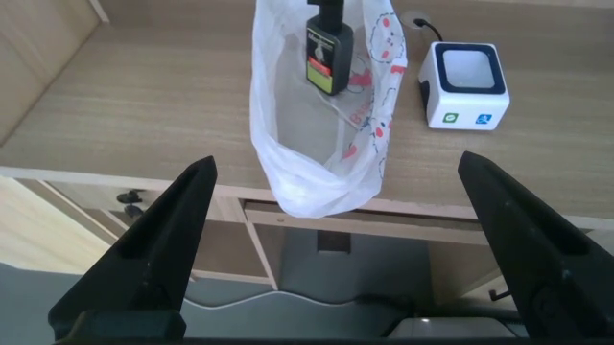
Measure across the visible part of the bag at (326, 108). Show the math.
Physical span ~ 16.0 cm
Endpoints: (250, 108), (393, 108)
Span in pixels = 393 - 250 = 143 px
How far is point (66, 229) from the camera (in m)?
0.64
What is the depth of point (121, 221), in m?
0.64
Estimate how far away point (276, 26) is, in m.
0.46
